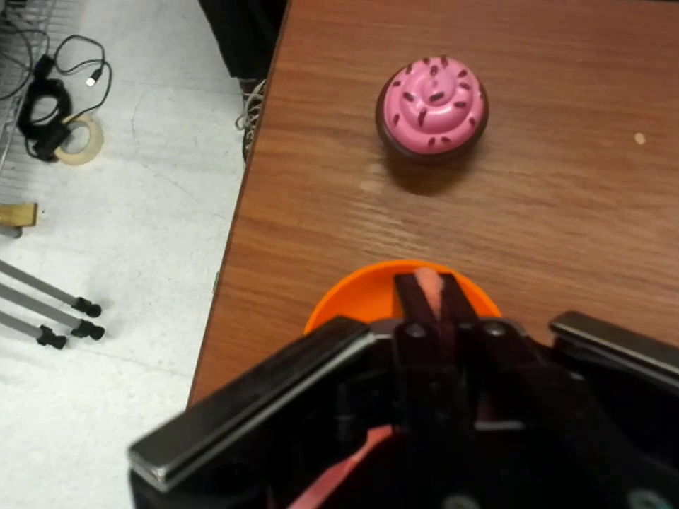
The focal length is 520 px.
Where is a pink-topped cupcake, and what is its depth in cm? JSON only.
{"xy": [431, 103], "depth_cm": 21.5}
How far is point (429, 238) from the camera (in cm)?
25.4
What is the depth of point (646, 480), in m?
0.072
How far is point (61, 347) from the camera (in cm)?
106.6
